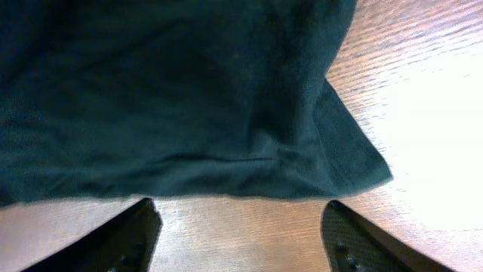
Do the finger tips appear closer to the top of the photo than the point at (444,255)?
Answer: Yes.
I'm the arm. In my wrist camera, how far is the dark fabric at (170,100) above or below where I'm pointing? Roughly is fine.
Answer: Up by 31 millimetres.
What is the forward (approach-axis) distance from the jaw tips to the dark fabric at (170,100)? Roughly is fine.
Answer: 64 millimetres.
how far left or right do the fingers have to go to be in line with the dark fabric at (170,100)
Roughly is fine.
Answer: Left by 40 millimetres.
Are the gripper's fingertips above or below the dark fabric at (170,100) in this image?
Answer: Below.
